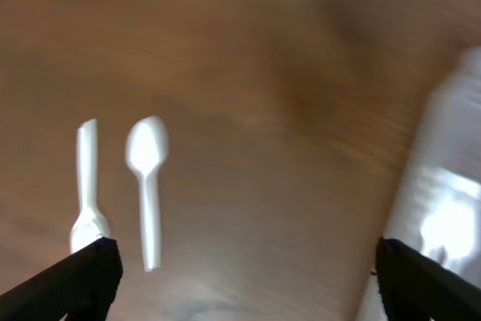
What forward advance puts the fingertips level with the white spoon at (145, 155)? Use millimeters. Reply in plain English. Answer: 258 mm forward.
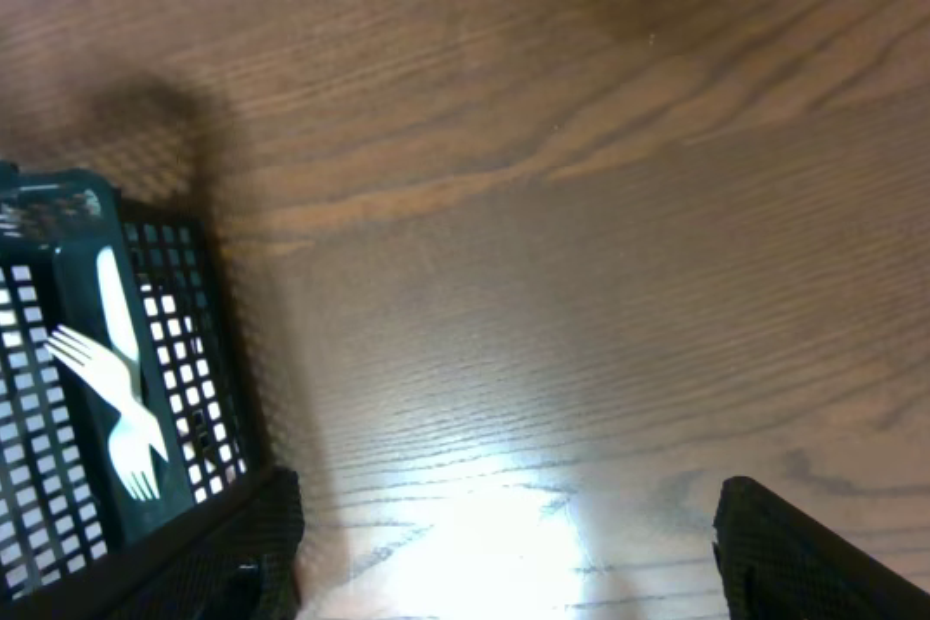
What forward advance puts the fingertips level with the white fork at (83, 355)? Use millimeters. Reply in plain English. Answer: 216 mm forward.
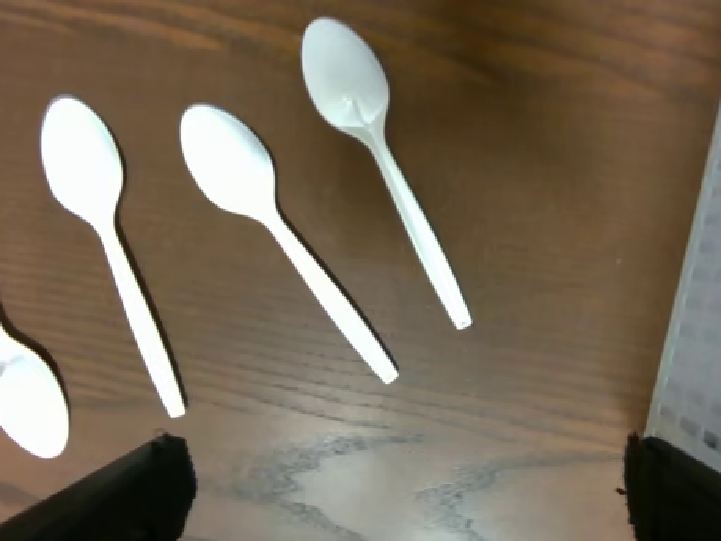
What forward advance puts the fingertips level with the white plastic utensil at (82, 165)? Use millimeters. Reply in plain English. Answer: 181 mm forward.
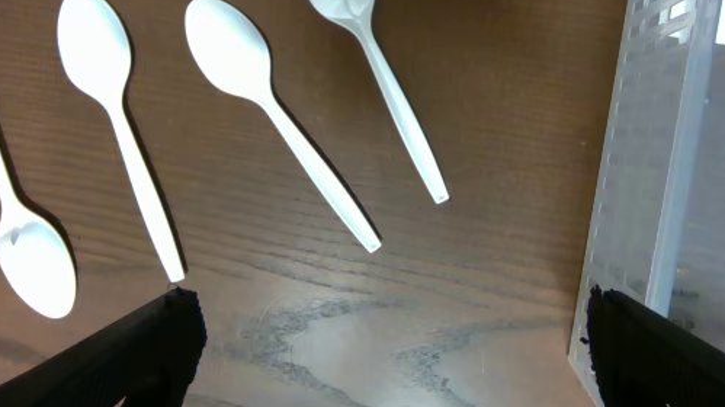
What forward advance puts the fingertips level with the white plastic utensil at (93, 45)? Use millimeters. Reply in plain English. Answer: 182 mm forward.
